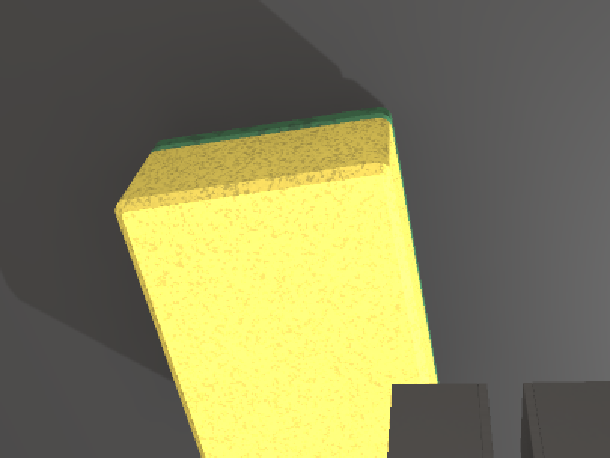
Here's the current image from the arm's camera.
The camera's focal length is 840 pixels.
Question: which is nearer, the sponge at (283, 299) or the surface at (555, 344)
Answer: sponge at (283, 299)

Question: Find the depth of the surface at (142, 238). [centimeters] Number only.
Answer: 18.7

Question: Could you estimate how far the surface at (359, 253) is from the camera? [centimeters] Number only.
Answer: 18.4

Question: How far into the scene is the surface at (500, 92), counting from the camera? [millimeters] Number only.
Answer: 201

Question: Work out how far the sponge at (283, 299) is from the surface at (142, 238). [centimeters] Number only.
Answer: 3.3

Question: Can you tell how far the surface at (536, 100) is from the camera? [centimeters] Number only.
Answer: 20.0

